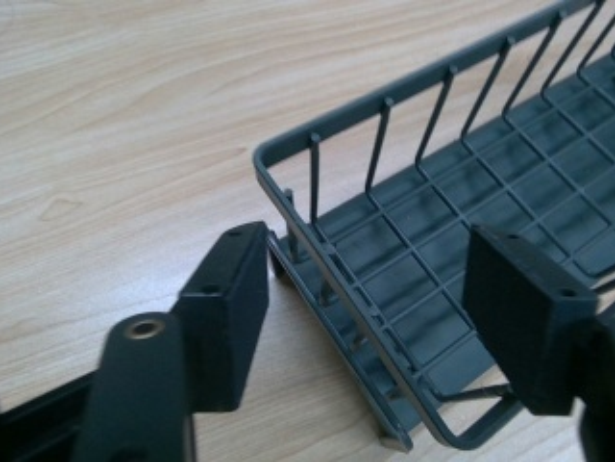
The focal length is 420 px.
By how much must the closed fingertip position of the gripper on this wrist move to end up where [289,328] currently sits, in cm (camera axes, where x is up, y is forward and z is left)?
(-3.9, 8.8, 2.4)

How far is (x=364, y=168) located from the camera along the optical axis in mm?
239

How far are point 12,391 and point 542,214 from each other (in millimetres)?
268

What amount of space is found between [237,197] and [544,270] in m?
0.176

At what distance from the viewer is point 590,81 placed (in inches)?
10.29

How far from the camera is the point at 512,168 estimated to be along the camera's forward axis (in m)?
0.239

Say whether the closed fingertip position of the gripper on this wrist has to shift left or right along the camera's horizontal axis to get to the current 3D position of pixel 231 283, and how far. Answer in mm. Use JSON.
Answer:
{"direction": "left", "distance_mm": 29}

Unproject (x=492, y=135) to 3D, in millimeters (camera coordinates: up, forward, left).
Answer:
(58, 248, -113)

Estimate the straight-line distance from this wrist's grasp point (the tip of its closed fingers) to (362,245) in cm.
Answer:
10.6

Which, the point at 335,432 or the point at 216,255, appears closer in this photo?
the point at 216,255

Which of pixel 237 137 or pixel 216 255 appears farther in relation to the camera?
pixel 237 137

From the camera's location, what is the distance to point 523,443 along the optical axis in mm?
181

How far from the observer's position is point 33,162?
23.9 centimetres

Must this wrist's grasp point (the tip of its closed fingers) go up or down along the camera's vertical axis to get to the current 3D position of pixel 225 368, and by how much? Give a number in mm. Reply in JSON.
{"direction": "down", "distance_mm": 17}

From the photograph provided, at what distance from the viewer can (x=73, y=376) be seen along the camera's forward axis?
0.192m

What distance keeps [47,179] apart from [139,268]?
78 millimetres

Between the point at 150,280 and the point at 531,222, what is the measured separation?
198 mm

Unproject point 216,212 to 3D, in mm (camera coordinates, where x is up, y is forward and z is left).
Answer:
(10, 227, 49)

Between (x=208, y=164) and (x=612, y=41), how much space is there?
295 millimetres

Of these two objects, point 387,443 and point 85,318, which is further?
point 85,318

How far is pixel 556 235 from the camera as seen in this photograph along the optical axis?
0.700 feet

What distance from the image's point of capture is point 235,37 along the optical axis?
0.925 ft

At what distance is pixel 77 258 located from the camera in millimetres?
215

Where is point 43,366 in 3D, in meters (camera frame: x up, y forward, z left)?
(-0.061, 0.193, 0.119)

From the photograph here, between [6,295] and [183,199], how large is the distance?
3.72 inches

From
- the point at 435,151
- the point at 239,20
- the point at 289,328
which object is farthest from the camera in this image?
the point at 239,20

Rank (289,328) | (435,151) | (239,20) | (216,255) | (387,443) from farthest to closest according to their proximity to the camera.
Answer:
1. (239,20)
2. (435,151)
3. (289,328)
4. (387,443)
5. (216,255)
